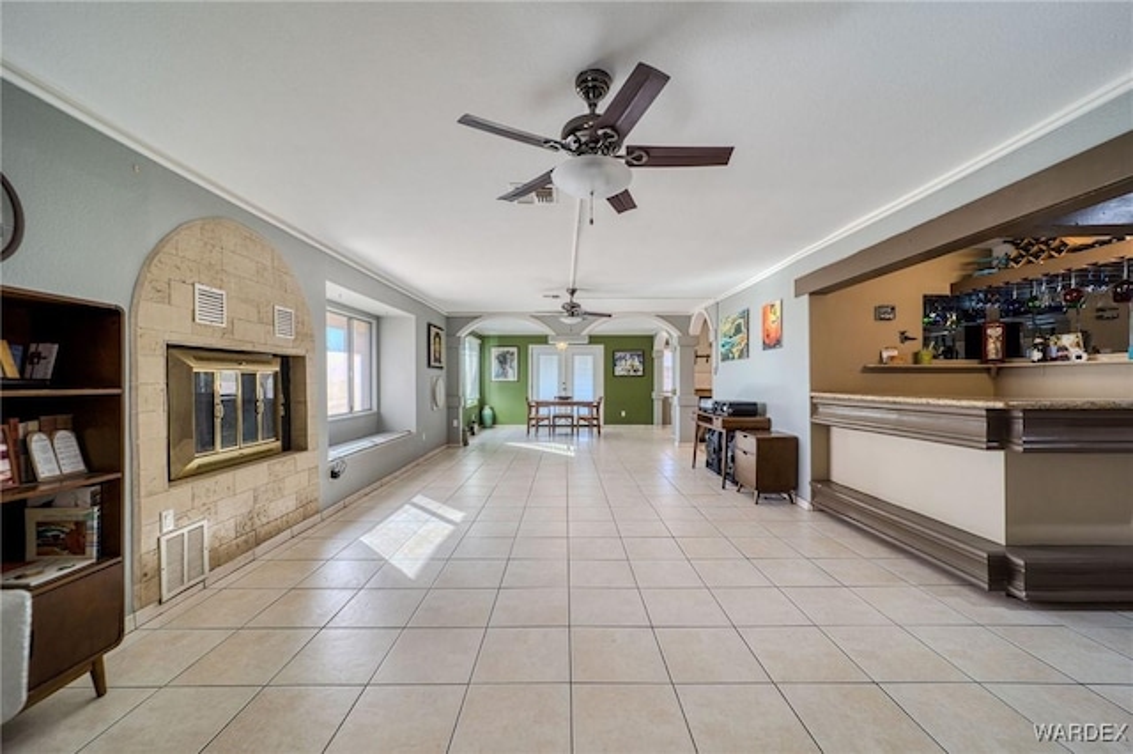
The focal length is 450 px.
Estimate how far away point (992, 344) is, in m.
4.09
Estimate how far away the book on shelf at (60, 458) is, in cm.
169.0
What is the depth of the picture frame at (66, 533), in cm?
172.7
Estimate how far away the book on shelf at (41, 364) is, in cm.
172.4
